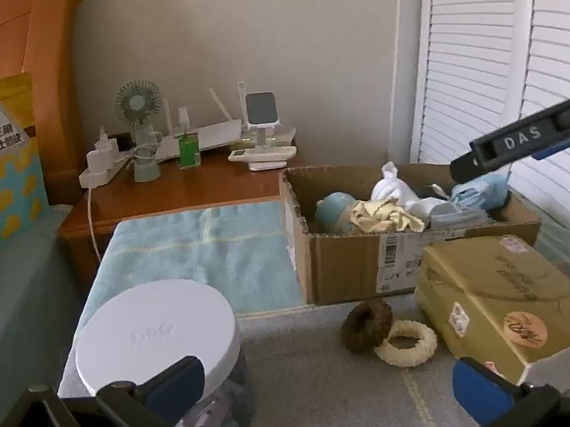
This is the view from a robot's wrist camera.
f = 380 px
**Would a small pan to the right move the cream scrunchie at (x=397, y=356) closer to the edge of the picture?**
no

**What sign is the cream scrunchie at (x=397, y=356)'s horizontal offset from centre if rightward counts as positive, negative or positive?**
positive

